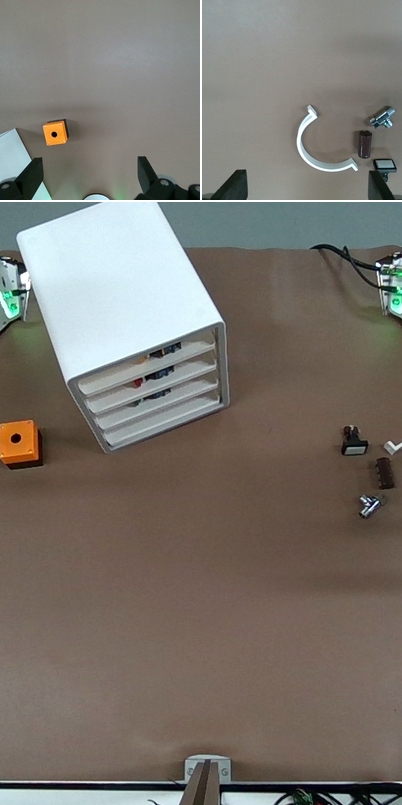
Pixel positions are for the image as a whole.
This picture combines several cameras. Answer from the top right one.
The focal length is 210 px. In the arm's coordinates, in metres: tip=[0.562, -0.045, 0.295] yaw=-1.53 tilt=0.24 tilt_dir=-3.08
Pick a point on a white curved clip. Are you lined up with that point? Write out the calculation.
White curved clip: pixel (309, 158)
Where the gripper would land: (314, 88)
Gap right in the image ≈ -0.018 m
Gap up in the image ≈ -0.173 m
Image right, in the arm's axes = (cos(yaw), sin(yaw)) = (cos(-1.53), sin(-1.53)) = (0.041, -0.999)
Image up, in the arm's axes = (-sin(yaw), cos(yaw)) = (0.999, 0.041)
Move = gap right · image right + gap up · image up = -0.018 · (0.041, -0.999) + (-0.173) · (0.999, 0.041) = (-0.174, 0.011) m
New position = tip + move = (0.562, -0.045) + (-0.174, 0.011) = (0.388, -0.034) m
Distance to move = √((-0.174)² + 0.011²) = 0.174 m
Lined up (within 0.02 m)? 0.174 ≥ 0.02, so no
